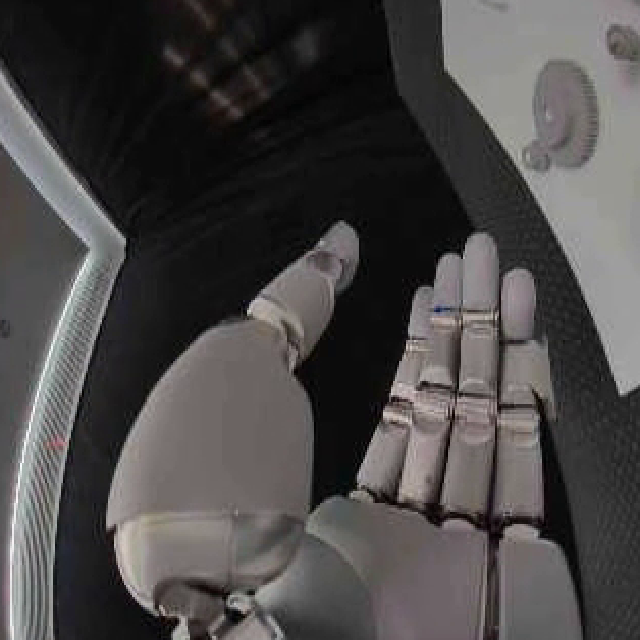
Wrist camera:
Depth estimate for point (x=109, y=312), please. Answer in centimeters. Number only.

153.3

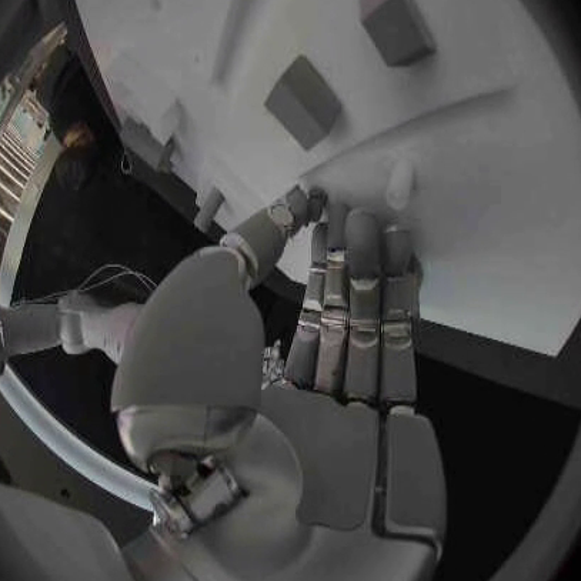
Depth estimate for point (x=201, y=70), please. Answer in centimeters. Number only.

6.7

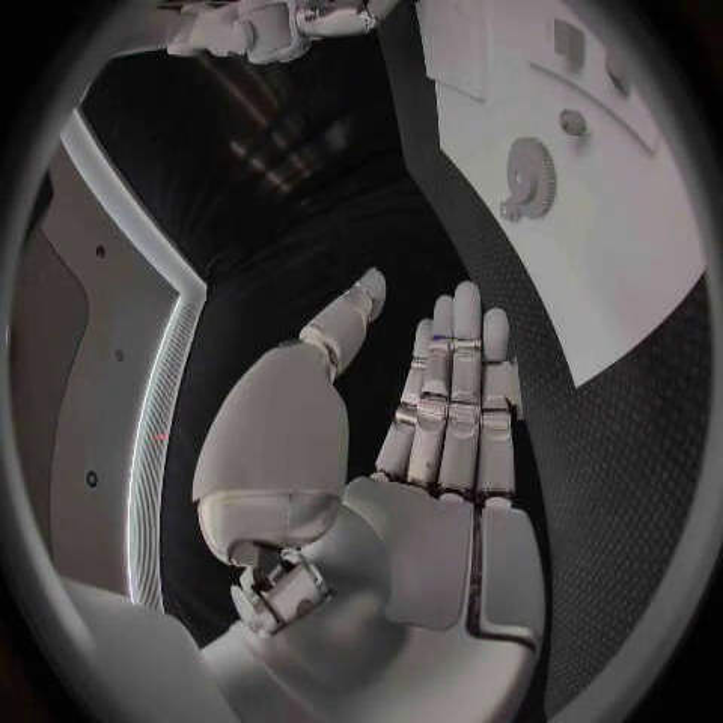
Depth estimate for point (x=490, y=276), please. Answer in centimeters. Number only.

28.3

